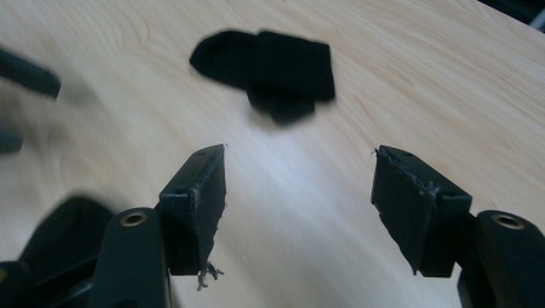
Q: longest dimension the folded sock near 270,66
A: 5.5 in
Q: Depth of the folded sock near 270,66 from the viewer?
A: 9.3 in
